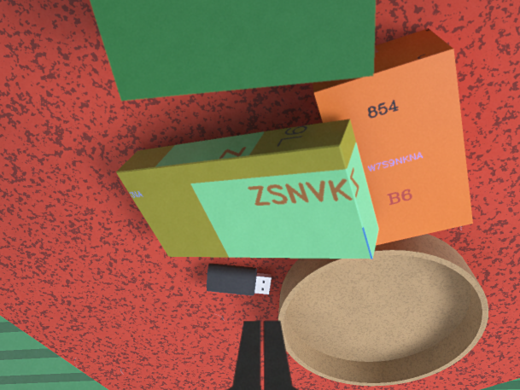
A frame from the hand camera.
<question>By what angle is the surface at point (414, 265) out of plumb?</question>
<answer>90°</answer>
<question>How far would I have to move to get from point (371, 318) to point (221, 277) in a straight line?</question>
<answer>3.9 inches</answer>
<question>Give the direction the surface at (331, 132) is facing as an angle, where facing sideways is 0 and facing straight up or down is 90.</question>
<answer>0°</answer>
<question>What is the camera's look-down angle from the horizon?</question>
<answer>55°</answer>
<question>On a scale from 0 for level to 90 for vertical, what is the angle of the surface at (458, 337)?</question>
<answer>87°</answer>
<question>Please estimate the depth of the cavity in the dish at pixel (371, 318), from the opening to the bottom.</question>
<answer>0.6 inches</answer>
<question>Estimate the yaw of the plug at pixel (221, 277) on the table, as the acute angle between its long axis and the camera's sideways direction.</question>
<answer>5°</answer>
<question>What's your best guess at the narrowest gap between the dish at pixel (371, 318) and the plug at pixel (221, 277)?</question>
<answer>0.3 inches</answer>
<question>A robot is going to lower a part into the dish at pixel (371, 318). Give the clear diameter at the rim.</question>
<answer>4.4 inches</answer>
